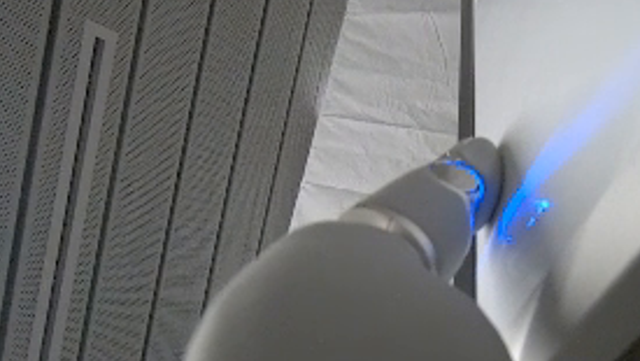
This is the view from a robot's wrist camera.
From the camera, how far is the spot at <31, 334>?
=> It's about 150.6 centimeters away.
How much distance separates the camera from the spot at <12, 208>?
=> Approximately 145.4 centimeters.
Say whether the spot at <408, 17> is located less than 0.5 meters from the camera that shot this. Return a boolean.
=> false
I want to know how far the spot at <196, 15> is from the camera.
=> Looks like 175.4 centimeters.
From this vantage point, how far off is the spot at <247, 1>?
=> Close to 189.2 centimeters.
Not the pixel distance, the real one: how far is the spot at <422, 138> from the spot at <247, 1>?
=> approx 109.8 centimeters
